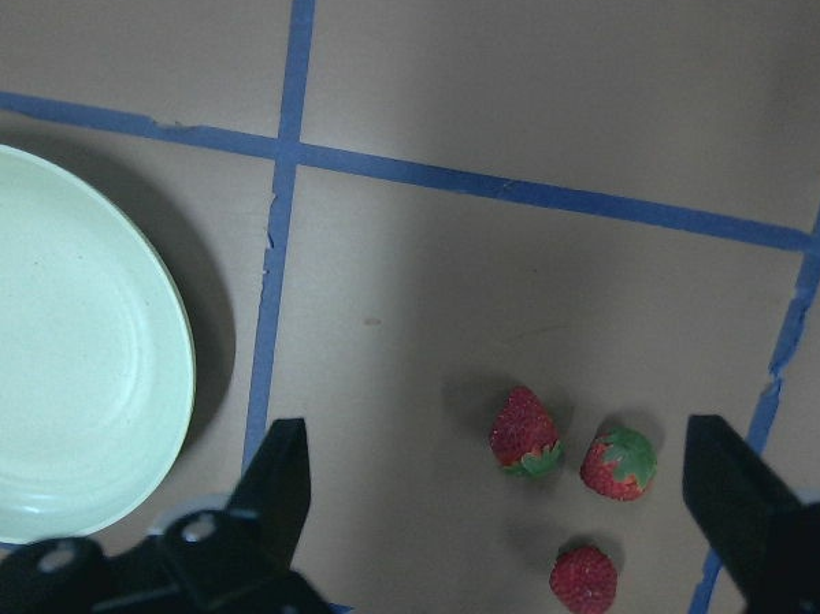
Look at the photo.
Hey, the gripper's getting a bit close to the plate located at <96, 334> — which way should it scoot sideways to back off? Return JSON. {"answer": "right"}
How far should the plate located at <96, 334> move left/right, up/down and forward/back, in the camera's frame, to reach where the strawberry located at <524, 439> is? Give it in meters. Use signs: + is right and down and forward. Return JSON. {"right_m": 0.201, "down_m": 0.044, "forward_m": -0.026}
